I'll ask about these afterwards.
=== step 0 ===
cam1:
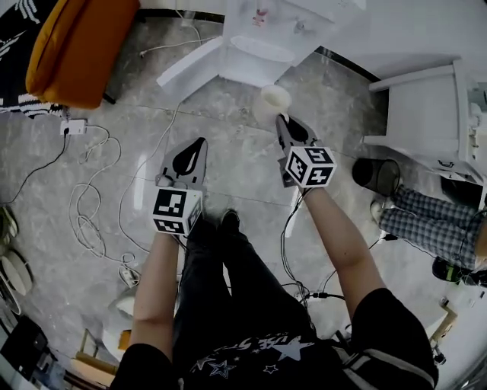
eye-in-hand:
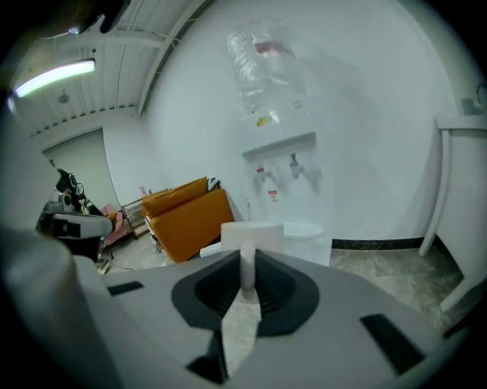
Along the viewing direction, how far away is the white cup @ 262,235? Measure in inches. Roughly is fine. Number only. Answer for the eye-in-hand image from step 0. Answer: 5
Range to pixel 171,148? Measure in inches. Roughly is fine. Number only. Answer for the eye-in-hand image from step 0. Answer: 59
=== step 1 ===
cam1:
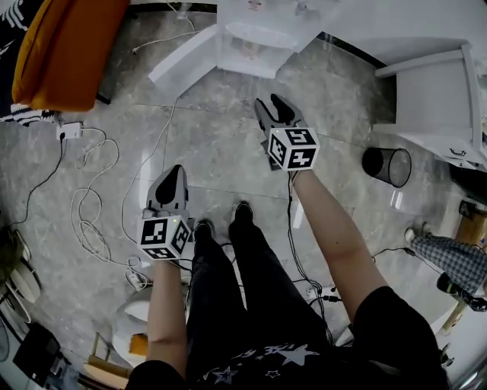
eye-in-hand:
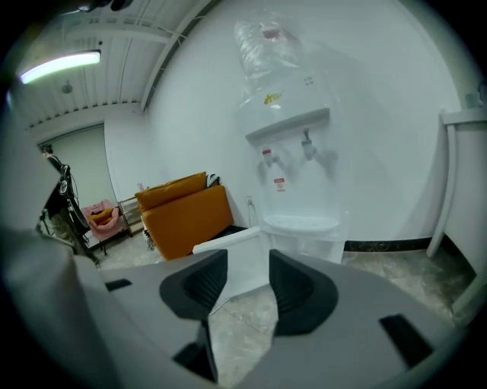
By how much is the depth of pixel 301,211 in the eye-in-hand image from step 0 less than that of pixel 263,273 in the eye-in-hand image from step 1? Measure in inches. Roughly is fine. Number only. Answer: 6
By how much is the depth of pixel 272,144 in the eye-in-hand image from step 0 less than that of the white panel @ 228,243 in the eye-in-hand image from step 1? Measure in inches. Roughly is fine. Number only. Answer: 4
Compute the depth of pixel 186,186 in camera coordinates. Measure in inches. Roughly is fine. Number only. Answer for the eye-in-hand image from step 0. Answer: 33
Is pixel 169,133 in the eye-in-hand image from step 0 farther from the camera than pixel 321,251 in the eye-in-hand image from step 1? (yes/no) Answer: yes
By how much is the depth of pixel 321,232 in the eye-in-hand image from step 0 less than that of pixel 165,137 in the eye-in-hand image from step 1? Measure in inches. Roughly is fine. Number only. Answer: 49
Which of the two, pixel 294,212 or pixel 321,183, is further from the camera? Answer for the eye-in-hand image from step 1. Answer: pixel 294,212
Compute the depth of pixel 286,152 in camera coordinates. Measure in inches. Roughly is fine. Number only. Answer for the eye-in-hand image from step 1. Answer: 12
